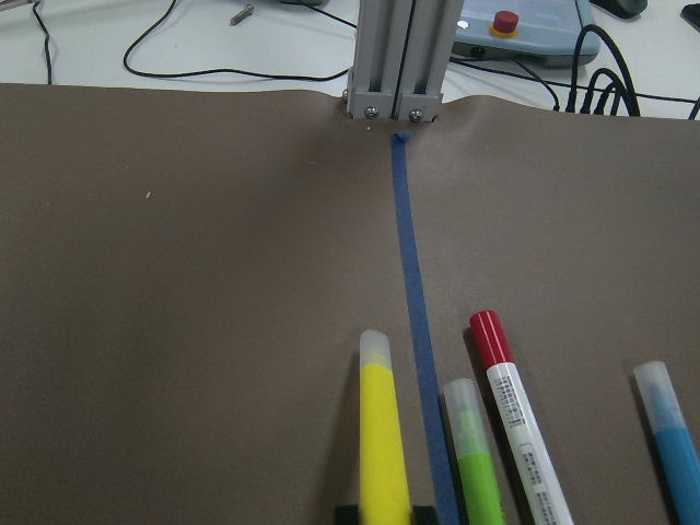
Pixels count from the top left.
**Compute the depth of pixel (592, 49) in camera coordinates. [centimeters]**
around 62.6 cm

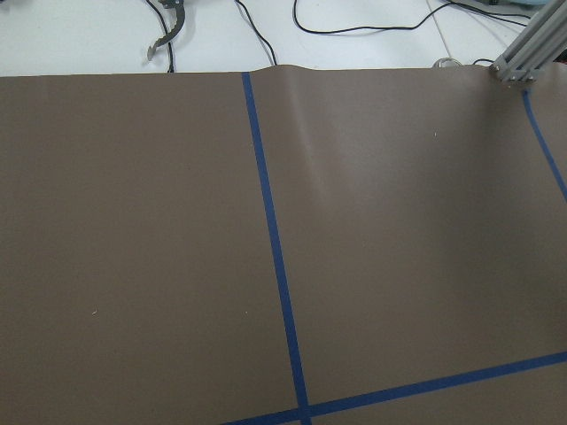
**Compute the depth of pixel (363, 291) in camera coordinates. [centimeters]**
around 44.2 cm

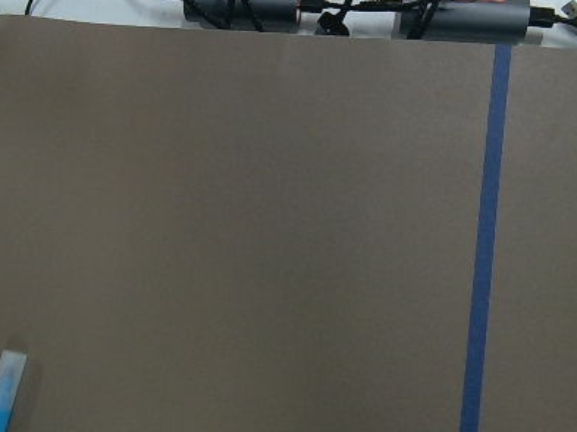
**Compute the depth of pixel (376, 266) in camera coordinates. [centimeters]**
around 41.9 cm

